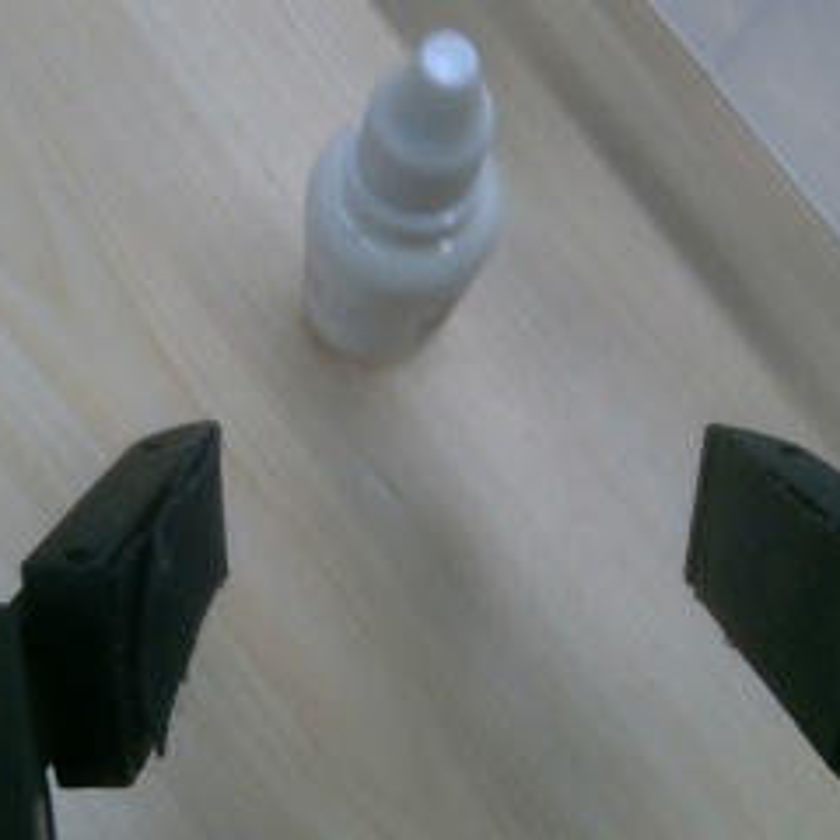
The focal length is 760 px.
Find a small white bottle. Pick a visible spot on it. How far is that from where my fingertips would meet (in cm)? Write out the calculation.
Where the fingertips would meet: pixel (446, 478), depth ≈ 11.2 cm
Small white bottle: pixel (400, 194), depth ≈ 10.6 cm
Forward = object depth − fingertip depth = 10.6 − 11.2 = -0.6 cm
Right of the fingertips ≈ -0.7 cm
Down from the fingertips ≈ -4.0 cm
Distance = √(forward² + right² + down²) = √((-0.6)² + (-0.7)² + (-4.0)²) = 4.1 cm
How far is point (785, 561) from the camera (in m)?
0.08
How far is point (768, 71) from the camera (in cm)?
18.2
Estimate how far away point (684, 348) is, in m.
0.17
